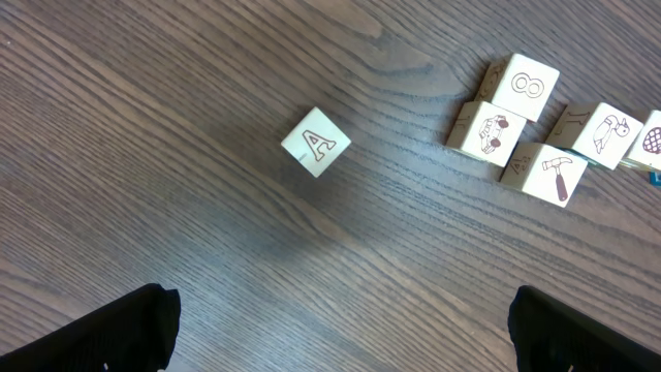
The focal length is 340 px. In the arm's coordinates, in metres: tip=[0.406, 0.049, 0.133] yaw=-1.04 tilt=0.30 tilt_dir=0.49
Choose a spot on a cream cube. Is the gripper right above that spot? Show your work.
Cream cube: at (595, 130)
Where the gripper would land: (328, 205)
Gap right in the picture ≈ 0.155 m
Gap up in the picture ≈ 0.053 m
Picture right, in the arm's axes = (cos(yaw), sin(yaw)) = (cos(-1.04), sin(-1.04)) = (0.506, -0.862)
Picture up, in the arm's axes = (-sin(yaw), cos(yaw)) = (0.862, 0.506)
Move = gap right * picture right + gap up * picture up = 0.155 * (0.506, -0.862) + 0.053 * (0.862, 0.506) = (0.124, -0.107) m
Target = tip + move = (0.406, 0.049) + (0.124, -0.107) = (0.530, -0.058) m
Length of the move = sqrt(0.124^2 + (-0.107)^2) = 0.164 m
Lined up (within 0.02 m)? 0.164 >= 0.02, so no
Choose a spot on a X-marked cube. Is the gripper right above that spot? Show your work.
X-marked cube: at (315, 143)
Where the gripper would land: (328, 205)
Gap right in the picture ≈ -0.008 m
Gap up in the picture ≈ 0.043 m
Picture right, in the arm's axes = (cos(yaw), sin(yaw)) = (cos(-1.04), sin(-1.04)) = (0.506, -0.862)
Picture up, in the arm's axes = (-sin(yaw), cos(yaw)) = (0.862, 0.506)
Move = gap right * picture right + gap up * picture up = -0.008 * (0.506, -0.862) + 0.043 * (0.862, 0.506) = (0.033, 0.029) m
Target = tip + move = (0.406, 0.049) + (0.033, 0.029) = (0.439, 0.078) m
Length of the move = sqrt(0.033^2 + 0.029^2) = 0.044 m
Lined up (within 0.02 m)? 0.044 >= 0.02, so no
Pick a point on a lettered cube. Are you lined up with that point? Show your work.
Lettered cube: at (641, 159)
Where the gripper would land: (328, 205)
Gap right in the picture ≈ 0.184 m
Gap up in the picture ≈ 0.036 m
Picture right, in the arm's axes = (cos(yaw), sin(yaw)) = (cos(-1.04), sin(-1.04)) = (0.506, -0.862)
Picture up, in the arm's axes = (-sin(yaw), cos(yaw)) = (0.862, 0.506)
Move = gap right * picture right + gap up * picture up = 0.184 * (0.506, -0.862) + 0.036 * (0.862, 0.506) = (0.124, -0.140) m
Target = tip + move = (0.406, 0.049) + (0.124, -0.140) = (0.530, -0.091) m
Length of the move = sqrt(0.124^2 + (-0.140)^2) = 0.187 m
Lined up (within 0.02 m)? 0.187 >= 0.02, so no
